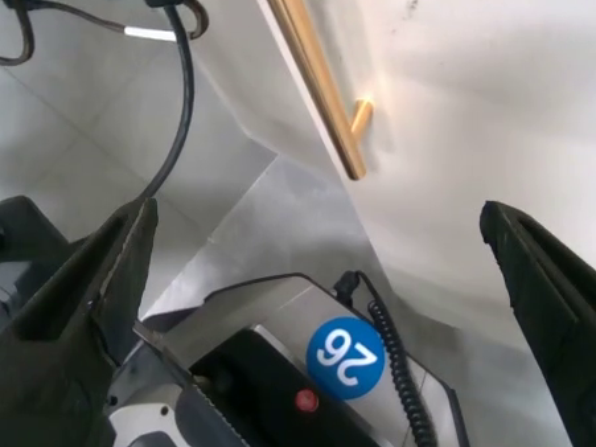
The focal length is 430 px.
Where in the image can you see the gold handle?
[319, 77]

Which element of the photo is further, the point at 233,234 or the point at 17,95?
the point at 233,234

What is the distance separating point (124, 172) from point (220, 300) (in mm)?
272

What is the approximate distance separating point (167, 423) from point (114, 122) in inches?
17.77

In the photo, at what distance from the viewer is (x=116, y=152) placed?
707 millimetres

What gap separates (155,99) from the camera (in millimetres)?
703

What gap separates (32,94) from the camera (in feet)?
1.90

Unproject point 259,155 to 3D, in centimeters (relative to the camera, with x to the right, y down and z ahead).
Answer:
(-8.3, -14.7, 94.3)

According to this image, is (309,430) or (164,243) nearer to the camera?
(309,430)

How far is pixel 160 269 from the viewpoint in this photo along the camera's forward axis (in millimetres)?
917

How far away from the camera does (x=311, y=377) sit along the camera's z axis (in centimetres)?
63.7

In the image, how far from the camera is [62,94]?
1.986 ft

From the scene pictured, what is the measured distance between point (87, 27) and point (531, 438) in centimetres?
84.3

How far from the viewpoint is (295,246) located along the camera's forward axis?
34.78 inches

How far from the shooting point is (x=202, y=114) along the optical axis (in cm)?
78.6

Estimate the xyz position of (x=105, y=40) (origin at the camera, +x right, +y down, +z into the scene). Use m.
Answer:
(-0.271, -0.258, 0.605)

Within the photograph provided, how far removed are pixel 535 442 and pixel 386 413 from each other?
0.22 meters
